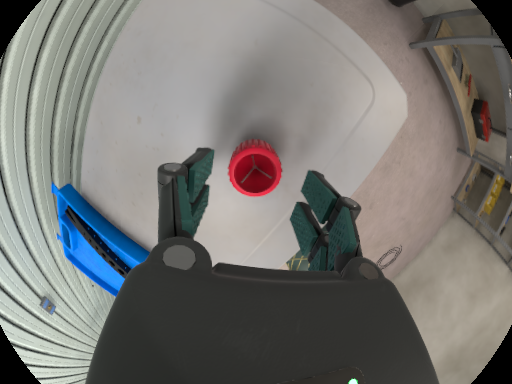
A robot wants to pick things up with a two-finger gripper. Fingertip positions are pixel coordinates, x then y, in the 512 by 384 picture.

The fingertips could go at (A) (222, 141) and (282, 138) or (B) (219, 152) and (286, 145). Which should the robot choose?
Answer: B

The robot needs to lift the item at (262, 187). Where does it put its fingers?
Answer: [[220, 165], [286, 161]]

